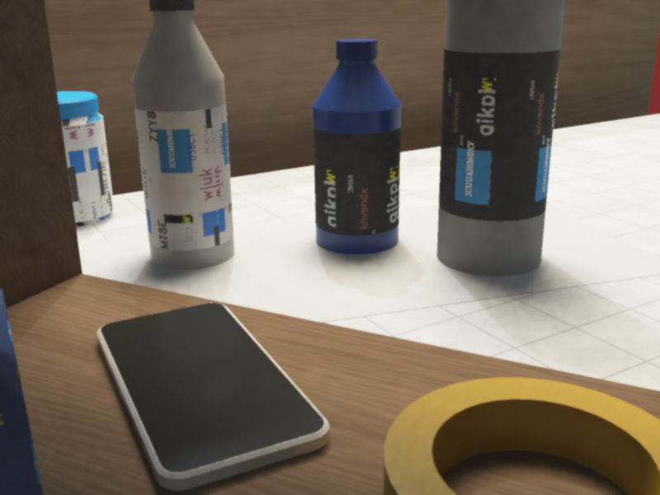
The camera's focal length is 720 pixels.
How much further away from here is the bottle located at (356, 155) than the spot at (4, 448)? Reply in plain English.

28.3 centimetres farther.

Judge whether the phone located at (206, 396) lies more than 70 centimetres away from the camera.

No.

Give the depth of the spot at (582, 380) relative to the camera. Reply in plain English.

Its depth is about 34.5 centimetres.

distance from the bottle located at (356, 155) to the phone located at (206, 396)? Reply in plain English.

Around 25.0 centimetres.

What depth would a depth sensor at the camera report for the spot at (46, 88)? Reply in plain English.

The spot at (46, 88) sits about 43.8 centimetres away.

